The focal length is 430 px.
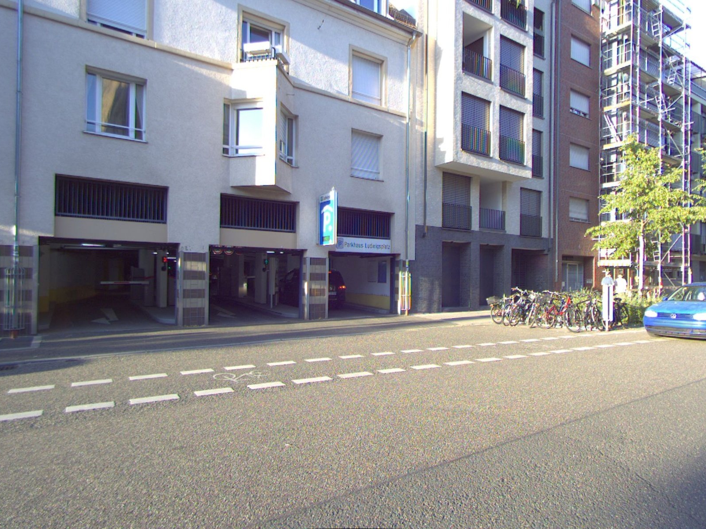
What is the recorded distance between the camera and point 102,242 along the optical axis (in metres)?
12.5

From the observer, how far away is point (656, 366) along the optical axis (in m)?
7.00

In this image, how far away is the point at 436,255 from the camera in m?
17.7

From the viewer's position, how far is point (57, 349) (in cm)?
858

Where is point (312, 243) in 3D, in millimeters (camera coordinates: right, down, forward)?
(-1363, -669, 14522)

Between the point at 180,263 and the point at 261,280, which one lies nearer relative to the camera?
the point at 180,263

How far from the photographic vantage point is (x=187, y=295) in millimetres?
12312

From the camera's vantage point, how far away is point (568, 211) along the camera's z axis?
23174 millimetres

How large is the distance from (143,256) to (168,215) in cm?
842

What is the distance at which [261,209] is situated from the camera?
18.5 meters

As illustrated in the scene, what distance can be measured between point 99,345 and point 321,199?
760 cm

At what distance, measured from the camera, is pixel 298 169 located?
46.7ft

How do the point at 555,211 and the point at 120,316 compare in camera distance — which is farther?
the point at 555,211

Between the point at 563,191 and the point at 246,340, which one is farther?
the point at 563,191

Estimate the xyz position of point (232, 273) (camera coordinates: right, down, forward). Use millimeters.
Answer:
(-5922, 410, 21433)

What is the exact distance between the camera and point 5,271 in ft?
33.0

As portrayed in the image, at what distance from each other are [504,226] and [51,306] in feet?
61.3

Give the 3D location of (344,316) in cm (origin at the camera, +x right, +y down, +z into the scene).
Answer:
(-28, 170, 1468)

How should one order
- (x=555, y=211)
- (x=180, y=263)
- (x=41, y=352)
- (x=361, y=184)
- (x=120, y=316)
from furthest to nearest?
(x=555, y=211), (x=361, y=184), (x=120, y=316), (x=180, y=263), (x=41, y=352)

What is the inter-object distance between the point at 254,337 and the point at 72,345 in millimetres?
3728

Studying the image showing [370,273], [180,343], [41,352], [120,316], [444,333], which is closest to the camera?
[41,352]

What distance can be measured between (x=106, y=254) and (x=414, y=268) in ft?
81.1

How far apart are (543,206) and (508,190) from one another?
285 cm
